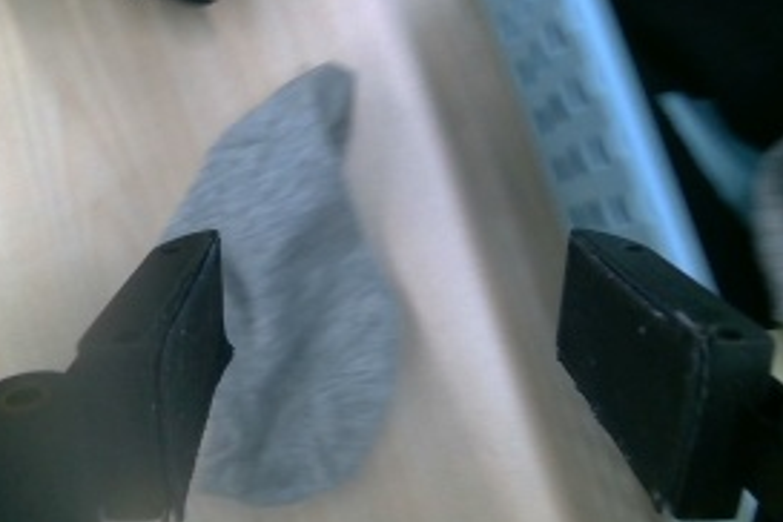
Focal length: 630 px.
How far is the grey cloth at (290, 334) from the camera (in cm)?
20.5
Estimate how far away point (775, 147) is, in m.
0.185
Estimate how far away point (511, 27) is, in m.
0.183
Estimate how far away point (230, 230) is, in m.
0.201
